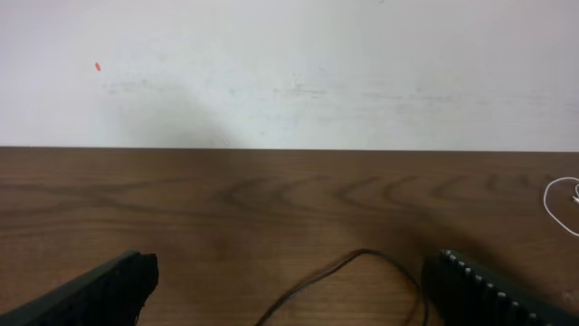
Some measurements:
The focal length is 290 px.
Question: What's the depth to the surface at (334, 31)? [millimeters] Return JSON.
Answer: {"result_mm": 391}

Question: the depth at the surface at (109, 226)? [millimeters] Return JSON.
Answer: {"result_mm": 432}

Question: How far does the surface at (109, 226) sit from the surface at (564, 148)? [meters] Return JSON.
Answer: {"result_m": 0.969}

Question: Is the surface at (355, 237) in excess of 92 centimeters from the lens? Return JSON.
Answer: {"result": false}

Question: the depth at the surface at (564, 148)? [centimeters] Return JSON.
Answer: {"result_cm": 69.7}

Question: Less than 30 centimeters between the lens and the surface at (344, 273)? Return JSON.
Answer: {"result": false}

